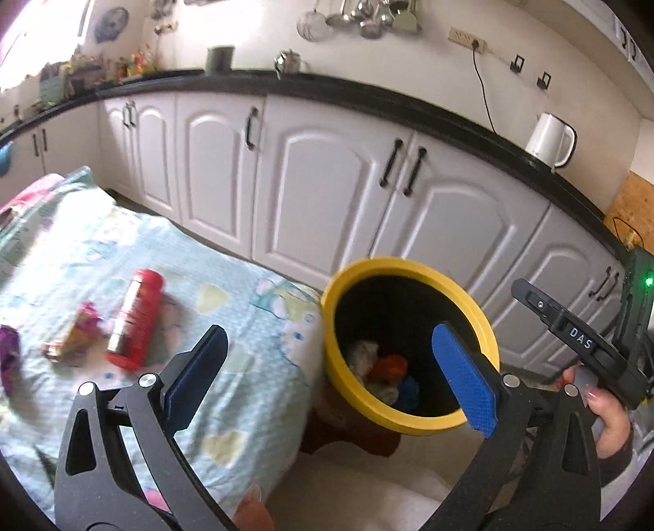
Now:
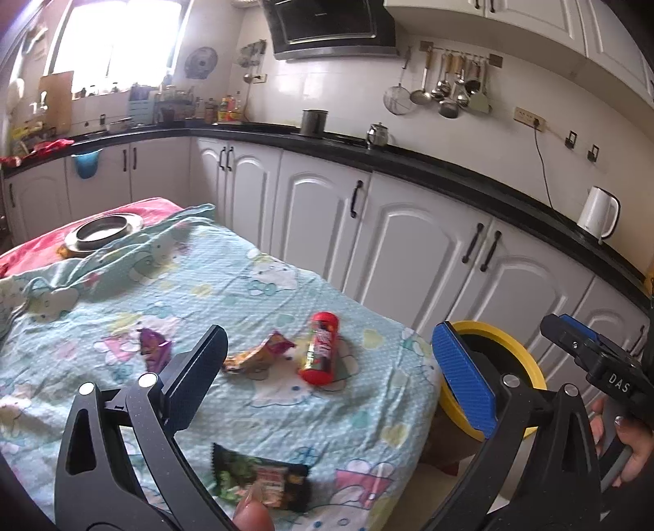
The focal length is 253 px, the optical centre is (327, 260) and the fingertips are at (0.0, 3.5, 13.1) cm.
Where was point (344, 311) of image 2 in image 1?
[182, 263]
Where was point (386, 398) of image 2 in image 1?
[212, 390]
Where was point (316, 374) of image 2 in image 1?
[117, 358]
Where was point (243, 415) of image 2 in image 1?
[63, 410]
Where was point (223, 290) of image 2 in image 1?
[68, 261]
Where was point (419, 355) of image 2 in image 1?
[279, 318]
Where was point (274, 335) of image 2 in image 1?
[85, 310]
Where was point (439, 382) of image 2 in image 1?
[311, 359]
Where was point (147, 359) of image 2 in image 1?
out of view
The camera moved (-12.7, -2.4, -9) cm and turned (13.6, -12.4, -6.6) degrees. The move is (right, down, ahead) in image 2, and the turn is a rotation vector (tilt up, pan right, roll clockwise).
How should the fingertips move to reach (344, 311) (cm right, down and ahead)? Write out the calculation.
In image 1: (182, 263)
Lens distortion: too large to triangulate
Depth: about 35.2 cm
Right of the camera: about 2.5 cm
Down from the camera: about 7.2 cm
Offset = (right, down, depth) - fingertips = (2.5, 7.2, 35.2) - (0.0, 3.5, 13.1) = (2.5, 3.7, 22.1) cm
Between the fingers? no
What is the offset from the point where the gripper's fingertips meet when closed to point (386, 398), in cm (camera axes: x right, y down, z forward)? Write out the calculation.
In image 1: (212, 390)
Lens distortion: too large to triangulate
Depth: about 23.2 cm
Right of the camera: about 6.3 cm
Down from the camera: about 14.6 cm
Offset = (right, down, depth) - fingertips = (6.3, 14.6, 23.2) - (0.0, 3.5, 13.1) = (6.3, 11.1, 10.1) cm
Between the fingers? no
